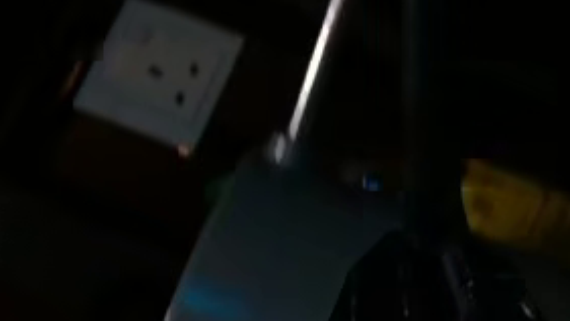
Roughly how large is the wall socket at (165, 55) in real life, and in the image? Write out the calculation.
Physical span: about 8.2 cm
Endpoints: (134, 129), (183, 13)
Apparent span = sqrt((183 - 134)^2 + (129 - 13)^2) = 126 px
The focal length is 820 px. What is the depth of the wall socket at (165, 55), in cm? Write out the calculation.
Distance from the camera = focal length * physical span / apparent span = 820 * 8.2 / 126 = 53.4 cm
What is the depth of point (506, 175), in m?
0.442
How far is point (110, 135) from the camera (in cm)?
49.5
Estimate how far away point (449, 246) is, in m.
0.093
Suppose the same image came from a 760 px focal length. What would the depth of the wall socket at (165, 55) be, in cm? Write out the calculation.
Distance from the camera = focal length * physical span / apparent span = 760 * 8.2 / 126 = 49.5 cm
